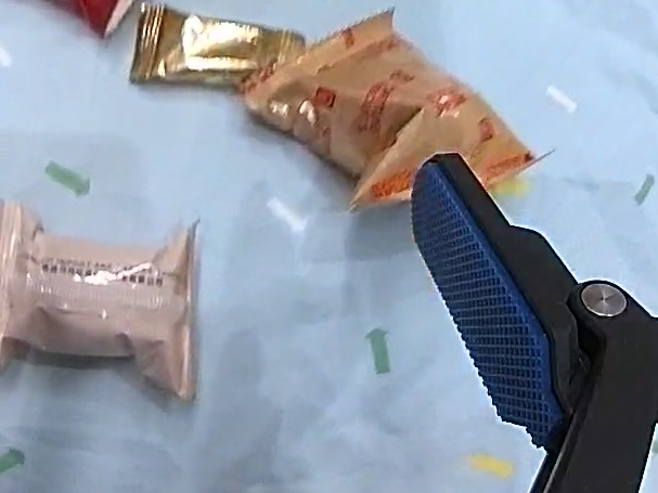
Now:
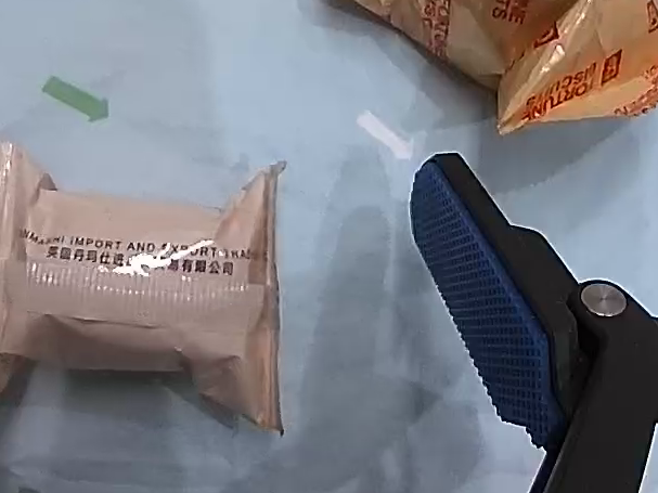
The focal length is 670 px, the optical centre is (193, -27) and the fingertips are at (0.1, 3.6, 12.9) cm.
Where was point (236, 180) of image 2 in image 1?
[175, 237]
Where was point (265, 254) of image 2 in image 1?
[186, 278]
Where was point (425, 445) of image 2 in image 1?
[315, 439]
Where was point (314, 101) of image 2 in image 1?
[235, 187]
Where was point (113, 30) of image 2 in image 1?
[94, 132]
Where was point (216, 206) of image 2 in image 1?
[156, 247]
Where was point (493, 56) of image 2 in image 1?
[361, 158]
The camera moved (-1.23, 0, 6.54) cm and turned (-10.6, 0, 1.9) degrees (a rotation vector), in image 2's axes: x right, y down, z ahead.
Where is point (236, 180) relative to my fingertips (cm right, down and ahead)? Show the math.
Same point in image 1: (175, 237)
Lens distortion: too large to triangulate
Depth by eye ≈ 13.6 cm
Right of the camera = (x - centre x) · depth / focal length = (236 - 193) · 13.6 / 670 = 0.9 cm
Down from the camera = (y - centre y) · depth / focal length = (180 - (-27)) · 13.6 / 670 = 4.2 cm
From the fingertips = (right, down, depth) - fingertips = (0.9, 4.2, 13.6) - (0.1, 3.6, 12.9) = (0.8, 0.6, 0.7) cm
Would closing now pinch that exact spot? yes
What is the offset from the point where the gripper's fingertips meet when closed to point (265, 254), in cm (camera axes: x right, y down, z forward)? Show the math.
Same point in image 1: (186, 278)
Lens distortion: too large to triangulate
Depth by eye ≈ 11.0 cm
Right of the camera ≈ 1.3 cm
Down from the camera ≈ 4.9 cm
From the fingertips = (right, down, depth) - fingertips = (1.3, 4.9, 11.0) - (0.1, 3.6, 12.9) = (1.2, 1.3, -1.9) cm
Would closing now pinch that exact spot? yes
